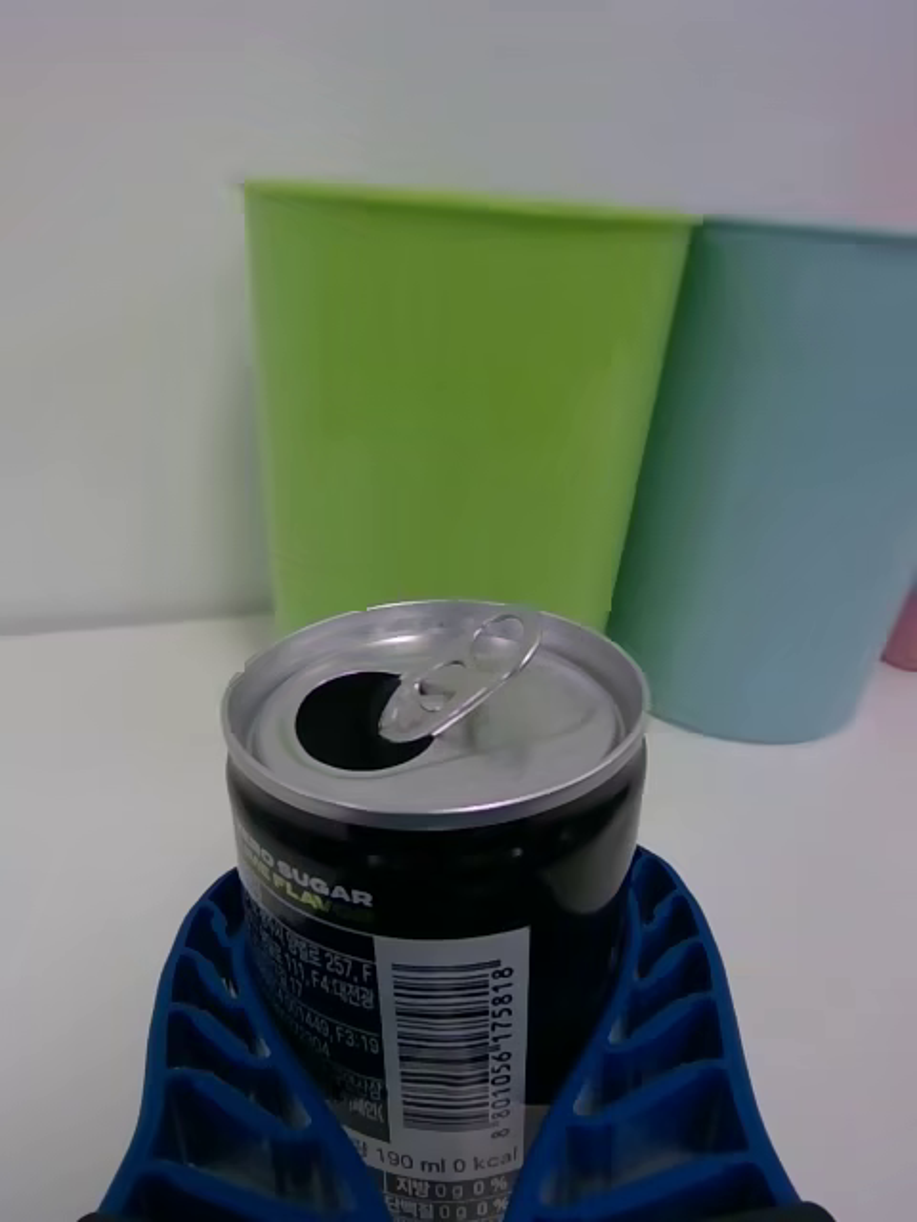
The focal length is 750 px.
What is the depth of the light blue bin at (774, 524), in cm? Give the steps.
Physical size ≈ 22.2 cm
Edge pixels: (730, 736), (841, 233)
Size in pixels = √((841 − 730)² + (736 − 233)²) = 515 px
Depth = focal length × physical size / size in pixels = 750 × 22.2 / 515 = 32.3 cm
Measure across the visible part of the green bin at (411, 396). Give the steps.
Physical size ≈ 14.2 cm
Edge pixels: (260, 405), (652, 405)
Size in pixels = 652 − 260 = 392 px
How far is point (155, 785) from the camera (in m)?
0.322
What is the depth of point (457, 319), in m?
0.221
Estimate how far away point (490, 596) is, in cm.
27.2
